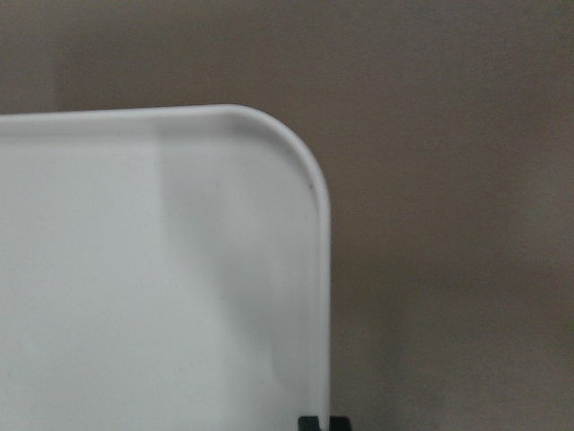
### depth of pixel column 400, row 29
0.203 meters or so.

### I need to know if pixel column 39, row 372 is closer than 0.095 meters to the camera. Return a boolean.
false

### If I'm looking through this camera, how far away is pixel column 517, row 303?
Roughly 0.220 meters from the viewpoint.

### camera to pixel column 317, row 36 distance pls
It's 0.216 meters away.

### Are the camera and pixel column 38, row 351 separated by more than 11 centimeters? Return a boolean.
true

